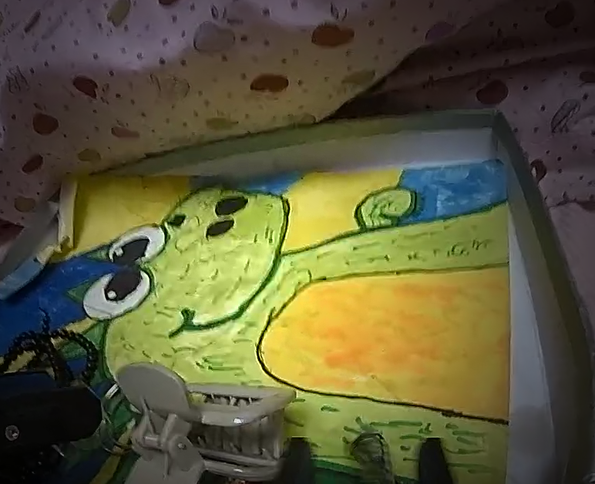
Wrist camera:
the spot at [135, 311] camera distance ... 26.7 cm
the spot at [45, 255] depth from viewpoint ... 34.1 cm
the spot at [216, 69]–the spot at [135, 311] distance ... 14.2 cm
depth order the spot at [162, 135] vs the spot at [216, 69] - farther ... the spot at [162, 135]
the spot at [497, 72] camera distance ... 27.7 cm
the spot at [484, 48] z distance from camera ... 27.8 cm
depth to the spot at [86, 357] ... 24.7 cm
